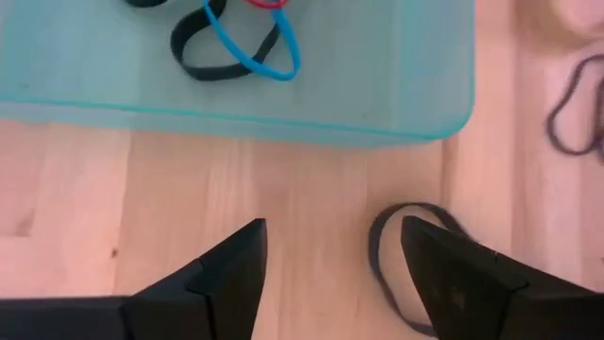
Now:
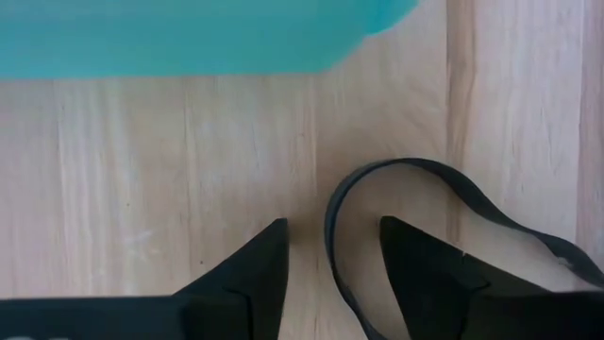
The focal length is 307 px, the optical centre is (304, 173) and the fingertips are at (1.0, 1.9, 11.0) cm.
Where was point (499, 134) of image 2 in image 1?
[469, 194]
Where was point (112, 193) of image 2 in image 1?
[239, 205]
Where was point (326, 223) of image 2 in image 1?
[370, 241]
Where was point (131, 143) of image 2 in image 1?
[255, 177]
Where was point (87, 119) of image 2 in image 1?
[230, 161]
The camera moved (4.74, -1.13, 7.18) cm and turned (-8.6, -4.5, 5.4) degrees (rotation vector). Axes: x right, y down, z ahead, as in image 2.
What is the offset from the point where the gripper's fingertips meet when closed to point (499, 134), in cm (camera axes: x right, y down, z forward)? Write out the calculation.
Match in image 1: (469, 194)
Lens distortion: small
With the camera's turn undone = (469, 194) rotated by (8.6, 4.5, -5.4) degrees = (502, 130)
Shift in y = 130 - 134 = -4 px, too small to triangulate
Depth by eye ≈ 11.0 cm
Right of the camera = (x - centre x) * depth / focal length = (499 - 304) * 11.0 / 307 = 7.0 cm
Down from the camera = (y - centre y) * depth / focal length = (134 - 173) * 11.0 / 307 = -1.4 cm
Offset = (right, down, depth) - fingertips = (7.0, -1.4, 11.0) - (1.0, 1.9, 11.0) = (6.0, -3.3, 0.0) cm
Between the fingers? no
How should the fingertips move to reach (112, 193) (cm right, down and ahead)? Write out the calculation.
Match in image 1: (239, 205)
Lens distortion: small
With the camera's turn undone = (239, 205) rotated by (8.6, 4.5, -5.4) degrees = (265, 163)
Shift in x = 265 - 112 = 153 px
Pixels from centre = 265 - 304 = -39 px
Depth = (focal length * move right - pixels from centre * move ahead) / shift = (307 * 4.74 - (-39) * 7.18) / 153 = (1455.18 - (-280.02)) / 153 = 1735.2 / 153 = 11.3 cm
Right of the camera = (x - centre x) * depth / focal length = (112 - 304) * 11.3 / 307 = -7.1 cm
Down from the camera = (y - centre y) * depth / focal length = (193 - 173) * 11.3 / 307 = 0.7 cm
Offset = (right, down, depth) - fingertips = (-7.1, 0.7, 11.3) - (1.0, 1.9, 11.0) = (-8.1, -1.2, 0.3) cm
Between the fingers? no
